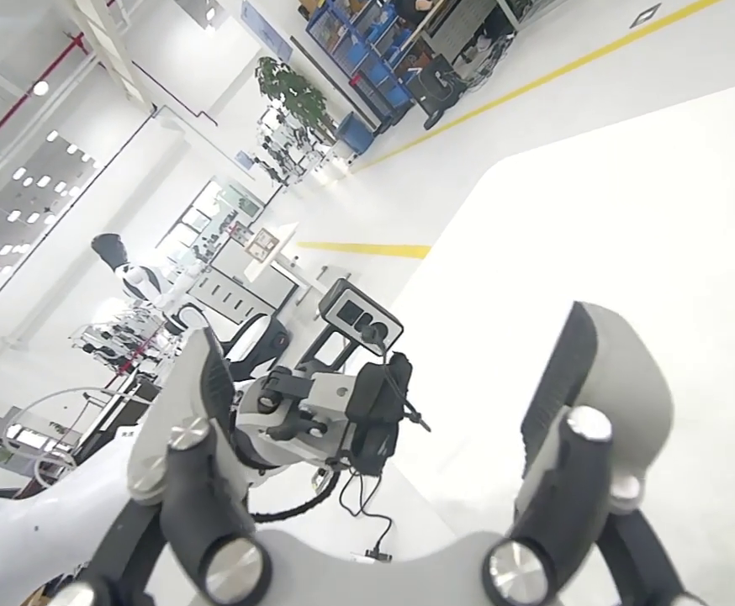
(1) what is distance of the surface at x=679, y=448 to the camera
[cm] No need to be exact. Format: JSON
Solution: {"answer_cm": 27}
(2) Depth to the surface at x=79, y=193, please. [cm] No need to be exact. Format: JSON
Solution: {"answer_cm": 594}
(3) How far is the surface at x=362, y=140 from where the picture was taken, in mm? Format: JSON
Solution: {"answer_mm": 5182}
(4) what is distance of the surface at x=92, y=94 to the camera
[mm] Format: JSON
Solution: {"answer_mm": 5929}
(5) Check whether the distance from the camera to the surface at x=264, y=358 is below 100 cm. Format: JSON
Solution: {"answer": false}
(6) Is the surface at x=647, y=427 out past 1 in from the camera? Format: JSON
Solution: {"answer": true}
